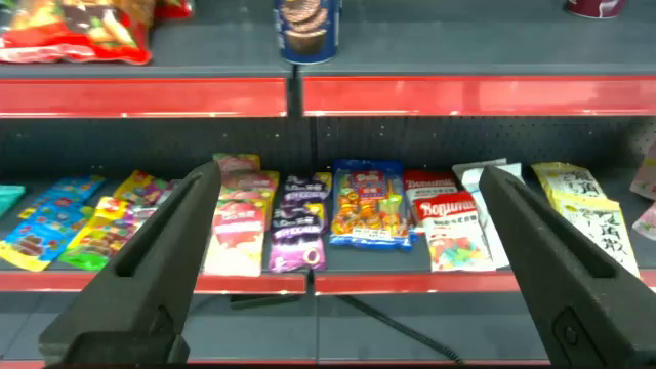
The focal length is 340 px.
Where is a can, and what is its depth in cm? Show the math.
Location: (305, 16)
Edges: (278, 32), (337, 32)
Span in pixels = 337 - 278 = 59 px
Physical span ≈ 6.1 cm
Depth = focal length × physical span / span in pixels = 340 × 6.1 / 59 = 35.2 cm
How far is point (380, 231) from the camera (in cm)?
65.6
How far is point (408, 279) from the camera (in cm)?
63.3
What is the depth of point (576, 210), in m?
0.707
